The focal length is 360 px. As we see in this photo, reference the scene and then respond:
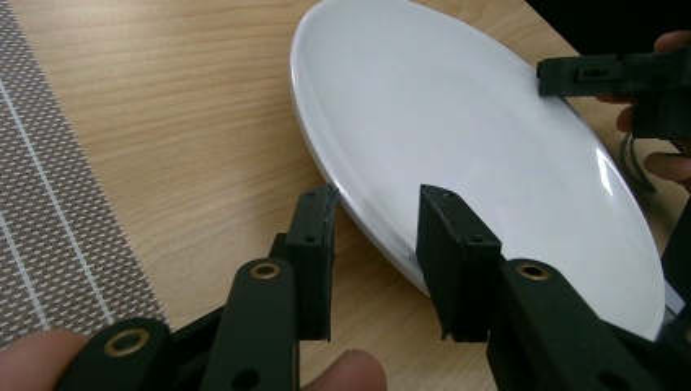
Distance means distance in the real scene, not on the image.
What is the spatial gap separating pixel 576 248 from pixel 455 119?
0.306ft

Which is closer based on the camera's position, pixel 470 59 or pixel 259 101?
pixel 259 101

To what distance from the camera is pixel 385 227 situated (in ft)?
0.340

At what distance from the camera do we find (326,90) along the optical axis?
0.493 ft

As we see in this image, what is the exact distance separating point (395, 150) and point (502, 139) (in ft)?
0.283

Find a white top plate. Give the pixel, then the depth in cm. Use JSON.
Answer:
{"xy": [457, 123], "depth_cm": 20.2}

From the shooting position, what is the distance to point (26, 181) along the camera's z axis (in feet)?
0.356

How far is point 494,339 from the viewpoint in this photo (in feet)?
0.230

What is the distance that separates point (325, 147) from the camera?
0.114m

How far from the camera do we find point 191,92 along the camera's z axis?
15.3 centimetres

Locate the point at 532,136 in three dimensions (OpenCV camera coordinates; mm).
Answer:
(118, -38, 224)

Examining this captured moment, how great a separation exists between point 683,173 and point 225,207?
28.9cm

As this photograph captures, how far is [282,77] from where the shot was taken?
18.1cm

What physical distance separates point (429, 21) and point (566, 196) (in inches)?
5.16

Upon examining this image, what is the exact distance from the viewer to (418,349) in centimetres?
13.6

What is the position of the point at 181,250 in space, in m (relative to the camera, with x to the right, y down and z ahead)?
(-0.055, 0.018, 0.118)

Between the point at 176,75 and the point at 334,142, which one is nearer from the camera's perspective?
the point at 334,142

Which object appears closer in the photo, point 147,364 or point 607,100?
point 147,364
